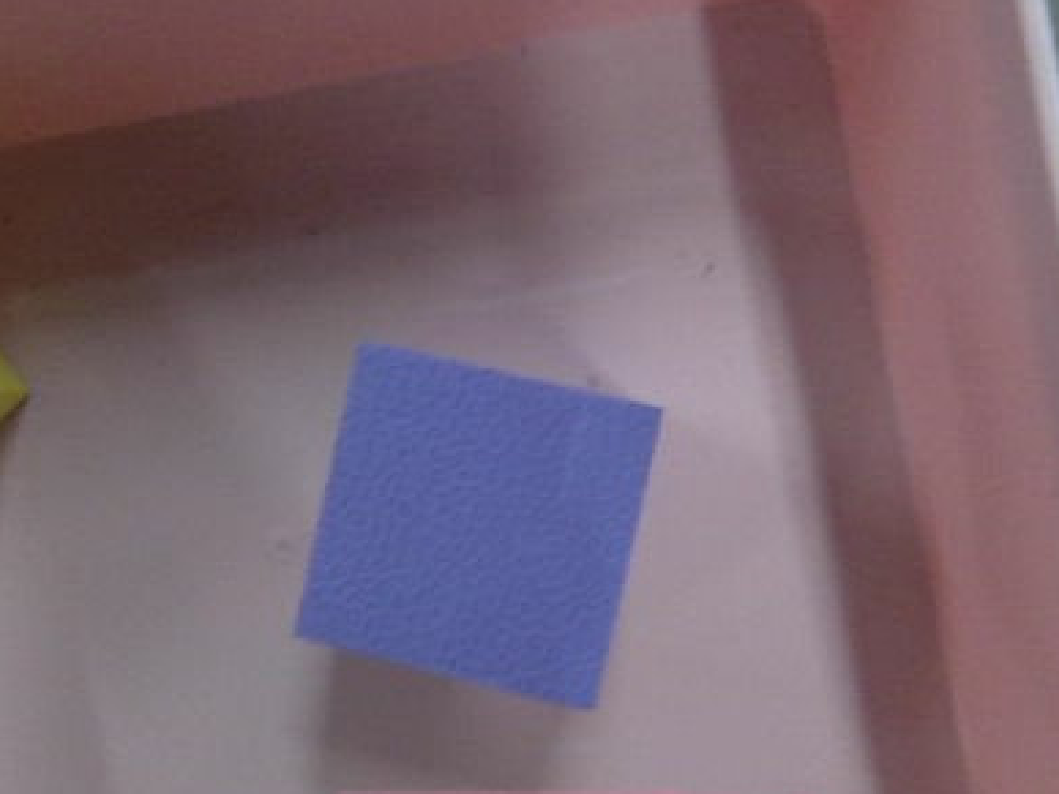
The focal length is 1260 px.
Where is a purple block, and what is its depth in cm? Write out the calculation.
Location: (481, 511)
Edges: (328, 491), (628, 559)
Size in the image = √((628 − 328)² + (559 − 491)²) = 308 px
Physical size ≈ 6.0 cm
Depth = focal length × physical size / size in the image = 1260 × 6.0 / 308 = 24.5 cm
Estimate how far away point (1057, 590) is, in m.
0.23
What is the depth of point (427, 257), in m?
0.31
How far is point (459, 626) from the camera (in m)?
0.24
